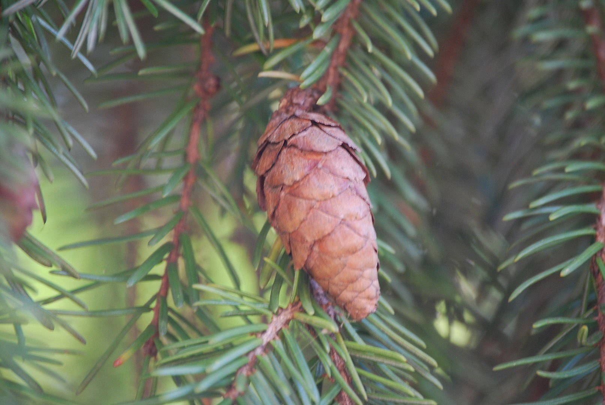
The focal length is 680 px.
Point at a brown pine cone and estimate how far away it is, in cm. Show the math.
Location: (319, 202)
Edges: (283, 98), (363, 318)
Span in pixels = sqrt((363 - 283)^2 + (318 - 98)^2) = 234 px
Real span: about 4.3 cm
Depth = focal length * real span / span in pixels = 680 * 4.3 / 234 = 12.5 cm
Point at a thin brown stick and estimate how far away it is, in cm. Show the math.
Location: (192, 157)
Edges: (153, 355), (206, 19)
Span in pixels = sqrt((206 - 153)^2 + (355 - 19)^2) = 340 px
Real span: about 7.9 cm
Depth = focal length * real span / span in pixels = 680 * 7.9 / 340 = 15.8 cm
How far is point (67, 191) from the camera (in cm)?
20.1
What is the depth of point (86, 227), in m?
0.199
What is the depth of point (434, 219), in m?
0.198
